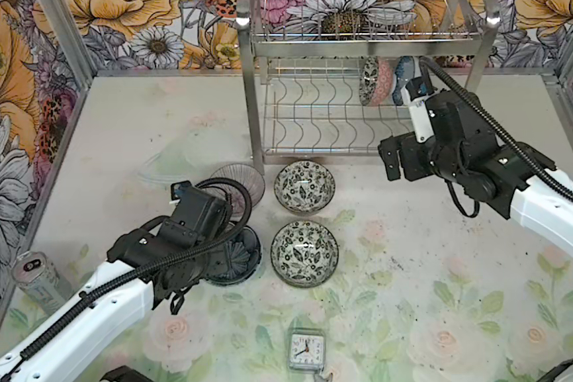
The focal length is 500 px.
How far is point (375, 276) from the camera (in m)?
0.91
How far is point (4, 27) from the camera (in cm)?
92.9
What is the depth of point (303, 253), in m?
0.91
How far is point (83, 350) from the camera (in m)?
0.48
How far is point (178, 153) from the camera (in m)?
1.08
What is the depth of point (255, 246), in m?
0.88
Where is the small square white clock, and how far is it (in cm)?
(308, 344), 81.4 cm
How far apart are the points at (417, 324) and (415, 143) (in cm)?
33.8
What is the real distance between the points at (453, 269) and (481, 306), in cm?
7.7
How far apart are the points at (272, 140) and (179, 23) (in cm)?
35.2
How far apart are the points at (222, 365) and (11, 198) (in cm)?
50.9
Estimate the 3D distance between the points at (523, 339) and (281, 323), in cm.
40.7
